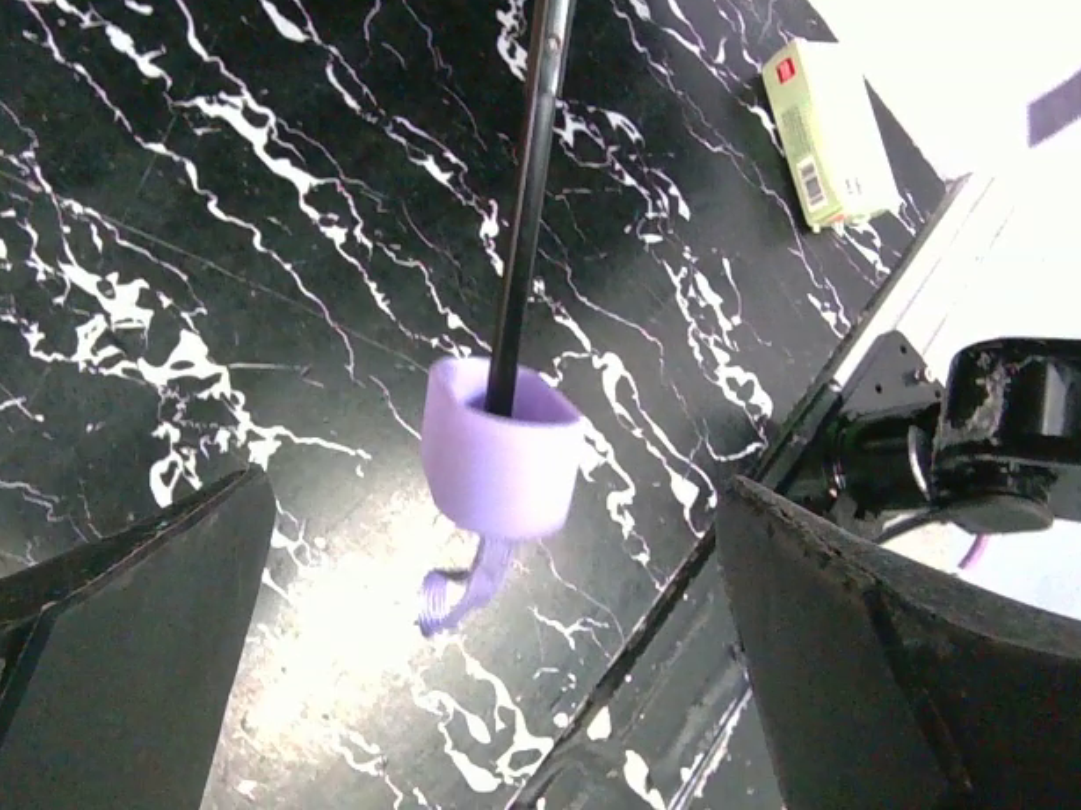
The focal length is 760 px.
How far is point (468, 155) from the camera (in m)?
0.396
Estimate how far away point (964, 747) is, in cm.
6.9
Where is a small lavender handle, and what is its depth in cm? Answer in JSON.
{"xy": [501, 445], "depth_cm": 13.7}
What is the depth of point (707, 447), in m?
0.425
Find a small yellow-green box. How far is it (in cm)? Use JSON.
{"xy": [828, 129], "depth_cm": 47.0}
